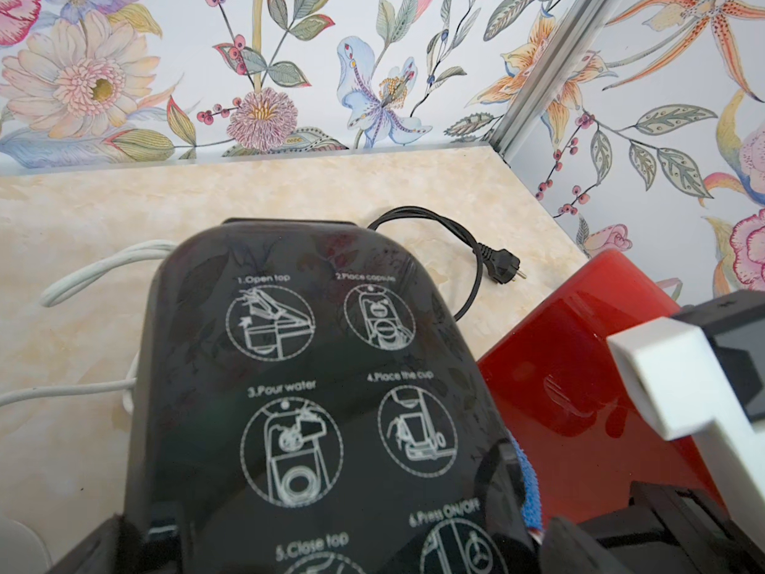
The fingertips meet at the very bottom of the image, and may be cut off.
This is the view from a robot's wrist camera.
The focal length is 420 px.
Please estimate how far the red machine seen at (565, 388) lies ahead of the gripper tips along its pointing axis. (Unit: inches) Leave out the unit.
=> 6.1
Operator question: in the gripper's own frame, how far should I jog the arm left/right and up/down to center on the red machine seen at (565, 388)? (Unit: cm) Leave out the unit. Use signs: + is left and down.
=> [-14.6, 7.6]
